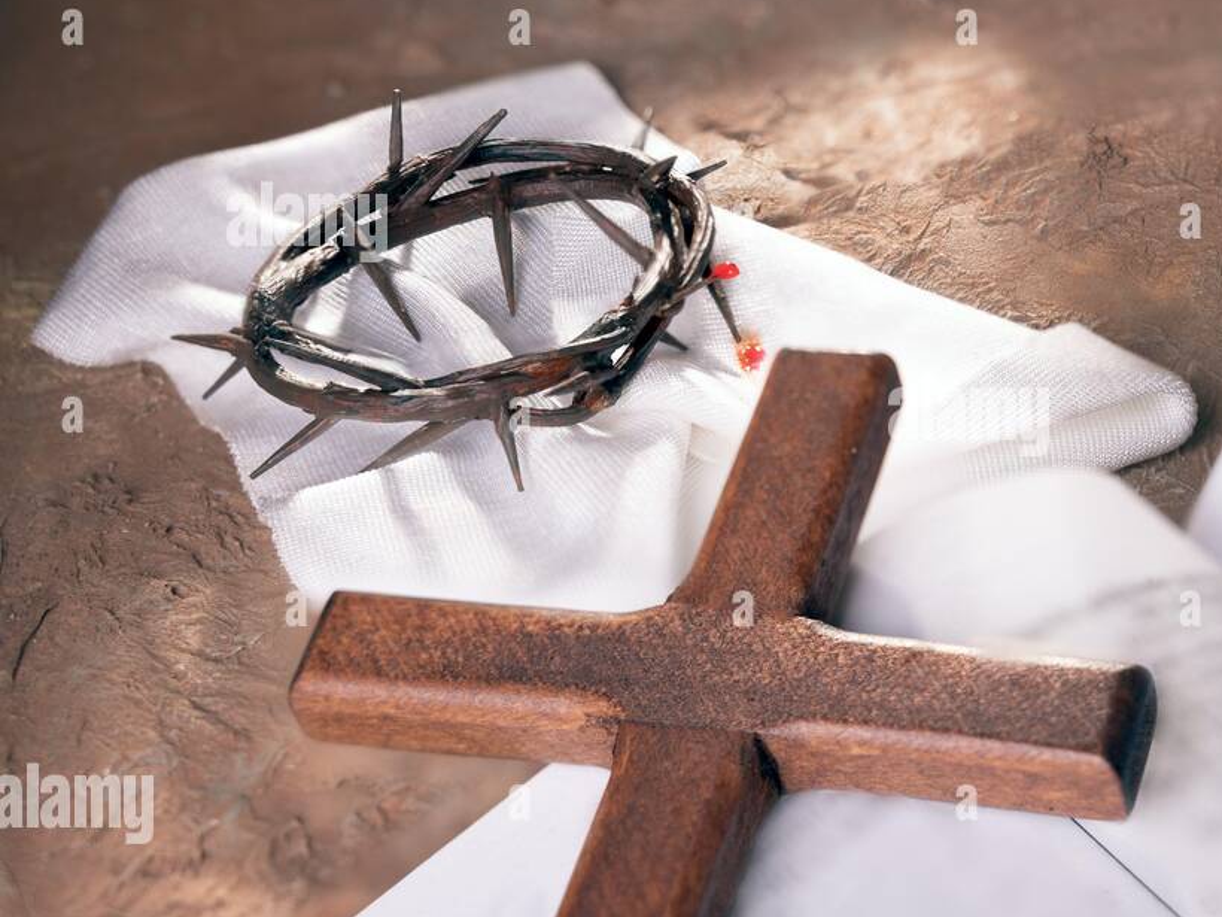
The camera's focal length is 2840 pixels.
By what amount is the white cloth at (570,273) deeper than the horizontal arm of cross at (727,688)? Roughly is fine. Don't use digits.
Seven centimetres
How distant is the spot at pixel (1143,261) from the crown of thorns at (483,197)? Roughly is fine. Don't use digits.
Eight centimetres
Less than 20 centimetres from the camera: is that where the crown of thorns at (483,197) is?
No
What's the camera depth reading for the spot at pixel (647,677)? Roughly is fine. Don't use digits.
Twenty-seven centimetres
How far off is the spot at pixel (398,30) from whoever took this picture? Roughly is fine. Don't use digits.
Forty-one centimetres
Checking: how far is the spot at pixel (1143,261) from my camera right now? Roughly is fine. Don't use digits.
Thirty-four centimetres
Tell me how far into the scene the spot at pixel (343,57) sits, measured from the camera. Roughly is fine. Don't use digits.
Forty-one centimetres
